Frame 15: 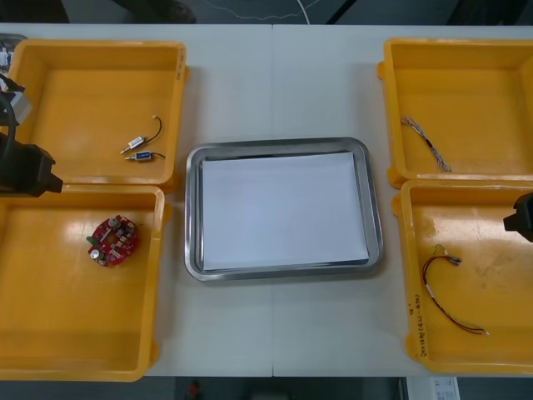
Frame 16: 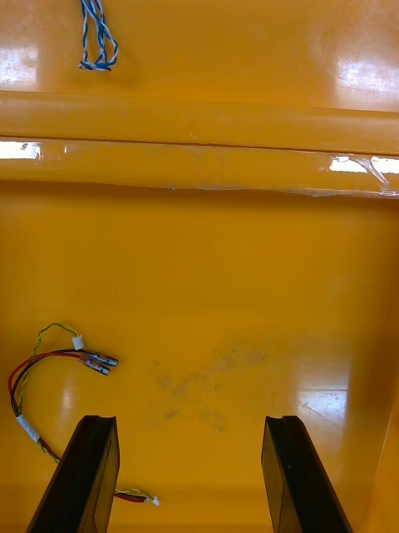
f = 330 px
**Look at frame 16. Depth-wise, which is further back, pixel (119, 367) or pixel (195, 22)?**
pixel (119, 367)

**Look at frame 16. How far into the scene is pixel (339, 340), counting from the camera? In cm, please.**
22.1

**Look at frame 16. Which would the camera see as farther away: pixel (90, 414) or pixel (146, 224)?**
pixel (90, 414)

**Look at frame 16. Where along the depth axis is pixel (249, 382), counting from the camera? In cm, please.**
22.7

